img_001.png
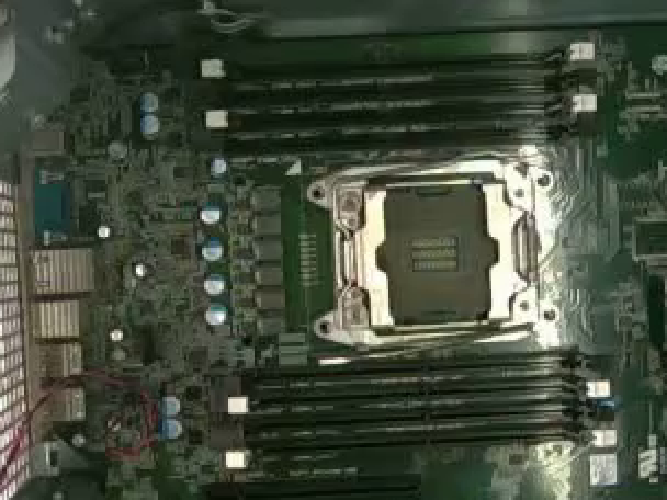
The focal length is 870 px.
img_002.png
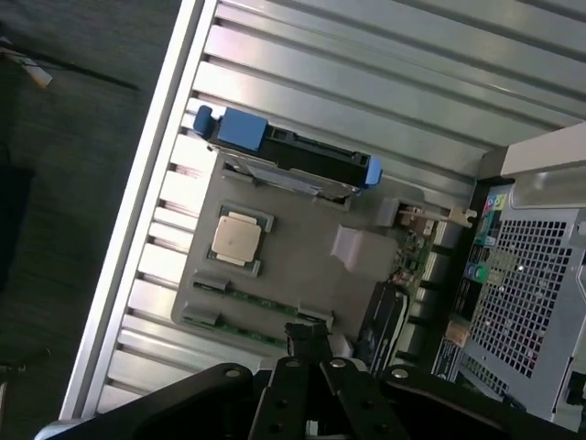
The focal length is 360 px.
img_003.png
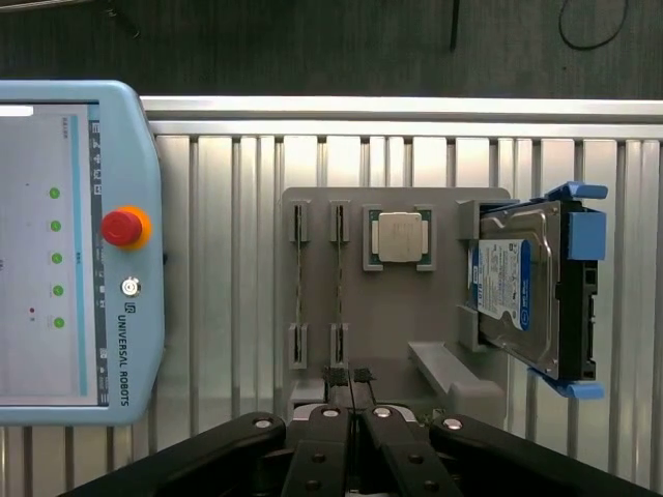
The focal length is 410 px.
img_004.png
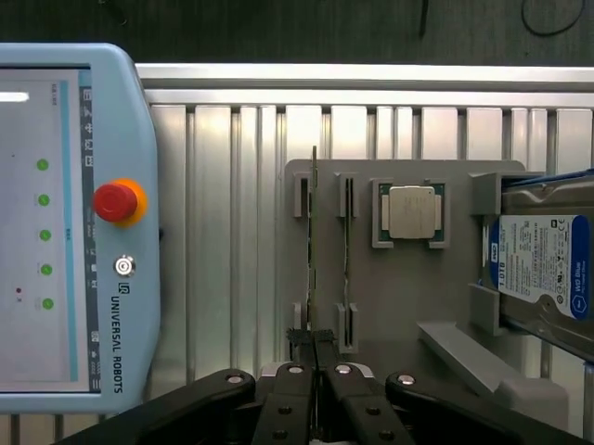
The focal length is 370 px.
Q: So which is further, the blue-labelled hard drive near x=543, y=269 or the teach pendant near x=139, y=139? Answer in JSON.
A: {"estimate": "teach pendant"}
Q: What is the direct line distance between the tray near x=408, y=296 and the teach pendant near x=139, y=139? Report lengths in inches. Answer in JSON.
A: {"estimate_in": 10.1}
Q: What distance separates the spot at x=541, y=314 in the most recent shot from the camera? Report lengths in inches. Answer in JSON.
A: {"estimate_in": 9.2}
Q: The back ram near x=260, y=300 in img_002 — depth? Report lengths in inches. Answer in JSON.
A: {"estimate_in": 14.5}
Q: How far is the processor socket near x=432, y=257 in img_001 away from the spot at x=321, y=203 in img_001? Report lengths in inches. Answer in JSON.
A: {"estimate_in": 2.0}
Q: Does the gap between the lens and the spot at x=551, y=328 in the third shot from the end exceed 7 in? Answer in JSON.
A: {"estimate": true}
